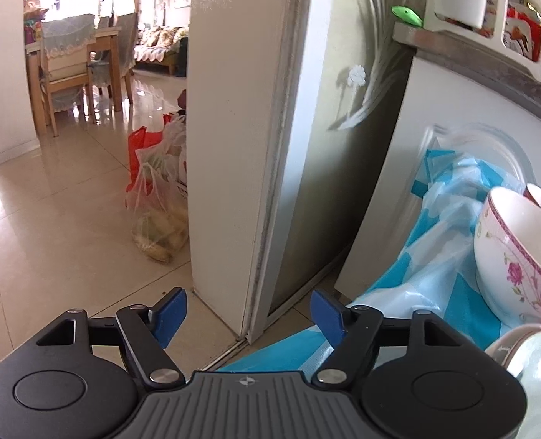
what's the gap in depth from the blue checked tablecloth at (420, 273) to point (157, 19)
Around 321 centimetres deeper.
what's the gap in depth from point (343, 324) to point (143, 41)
Around 342 centimetres deeper.
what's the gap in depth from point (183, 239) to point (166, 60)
Around 242 centimetres deeper.
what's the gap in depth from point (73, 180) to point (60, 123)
Around 65 centimetres deeper.
